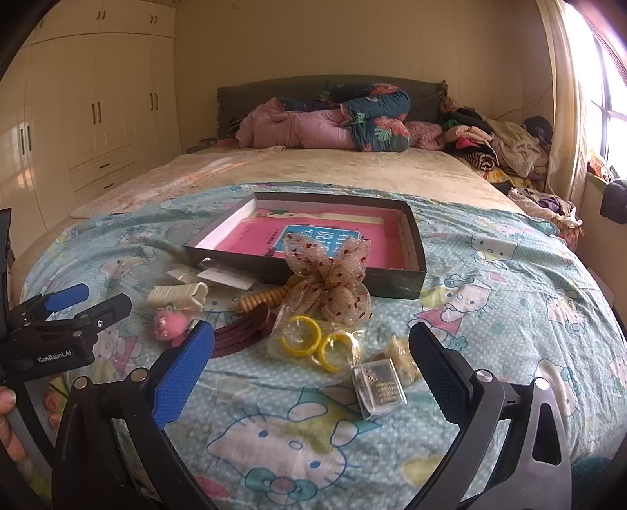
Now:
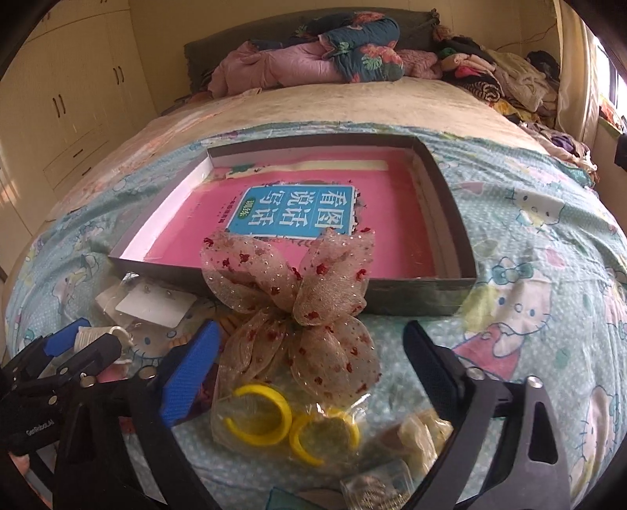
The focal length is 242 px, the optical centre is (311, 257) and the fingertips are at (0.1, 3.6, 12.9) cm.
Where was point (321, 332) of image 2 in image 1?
[341, 288]
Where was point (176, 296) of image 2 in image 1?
[243, 277]
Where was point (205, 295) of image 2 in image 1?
[262, 280]
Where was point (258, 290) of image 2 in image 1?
[310, 265]
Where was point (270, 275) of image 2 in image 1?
[319, 256]
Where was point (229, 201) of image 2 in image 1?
[273, 231]
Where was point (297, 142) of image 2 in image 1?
[320, 199]
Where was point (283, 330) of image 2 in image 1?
[321, 289]
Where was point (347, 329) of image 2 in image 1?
[355, 287]
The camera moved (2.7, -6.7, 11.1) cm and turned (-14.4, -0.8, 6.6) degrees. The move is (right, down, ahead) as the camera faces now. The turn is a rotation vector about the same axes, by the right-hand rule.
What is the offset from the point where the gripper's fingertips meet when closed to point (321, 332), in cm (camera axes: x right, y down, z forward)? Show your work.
Match in image 1: (341, 288)
Lens distortion: small
Without the rotation = (341, 288) rotated by (14.4, 0.8, -6.6) degrees = (344, 223)
Disparity in y = 223 - 332 = -109 px
Pixels from centre = 223 - 257 = -34 px
Depth = (focal length * move down - pixels from centre * move ahead) / disparity = (242 * (-6.7) - (-34) * 11.1) / (-109) = (-1621.4 - (-377.4)) / (-109) = -1244 / (-109) = 11.4 cm
Right of the camera: about 0.5 cm
Down from the camera: about 3.7 cm
Offset = (right, down, depth) - fingertips = (0.5, 3.7, 11.4) - (0.1, 3.6, 12.9) = (0.4, 0.1, -1.5) cm
Between the fingers? yes
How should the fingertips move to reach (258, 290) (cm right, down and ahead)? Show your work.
Match in image 1: (310, 265)
Lens distortion: small
Without the rotation = (310, 265) rotated by (14.4, 0.8, -6.6) degrees = (311, 203)
Disparity in y = 203 - 290 = -87 px
Pixels from centre = 203 - 257 = -54 px
Depth = (focal length * move down - pixels from centre * move ahead) / disparity = (242 * (-6.7) - (-54) * 11.1) / (-87) = (-1621.4 - (-599.4)) / (-87) = -1022 / (-87) = 11.7 cm
Right of the camera = (x - centre x) * depth / focal length = (258 - 311) * 11.7 / 242 = -2.6 cm
Down from the camera = (y - centre y) * depth / focal length = (290 - 257) * 11.7 / 242 = 1.6 cm
Offset = (right, down, depth) - fingertips = (-2.6, 1.6, 11.7) - (0.1, 3.6, 12.9) = (-2.7, -2.0, -1.2) cm
Between the fingers? no
